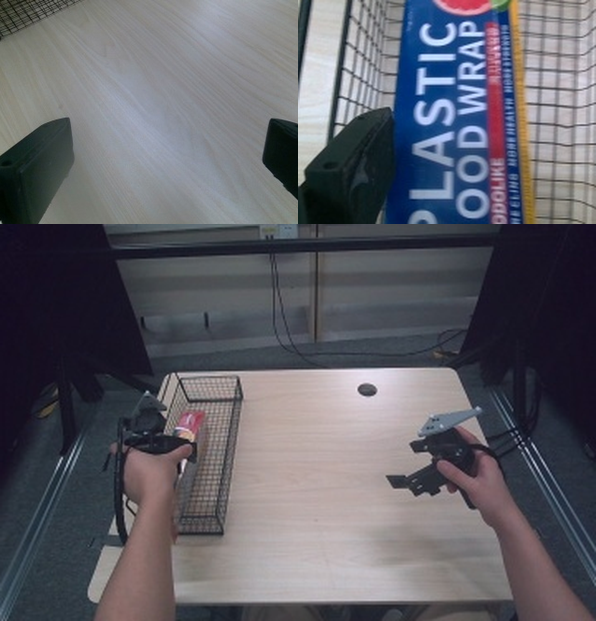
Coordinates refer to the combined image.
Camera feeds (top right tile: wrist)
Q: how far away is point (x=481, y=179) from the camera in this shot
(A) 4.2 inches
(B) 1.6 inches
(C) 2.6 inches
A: A
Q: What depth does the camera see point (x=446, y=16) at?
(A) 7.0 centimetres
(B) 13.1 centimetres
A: B
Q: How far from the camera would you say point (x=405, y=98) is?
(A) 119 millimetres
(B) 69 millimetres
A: A
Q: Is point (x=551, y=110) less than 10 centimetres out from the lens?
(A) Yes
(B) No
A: B
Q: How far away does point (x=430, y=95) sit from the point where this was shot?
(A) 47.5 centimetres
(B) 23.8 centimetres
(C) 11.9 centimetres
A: C
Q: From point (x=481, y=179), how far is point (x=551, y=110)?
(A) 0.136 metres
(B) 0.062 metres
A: A
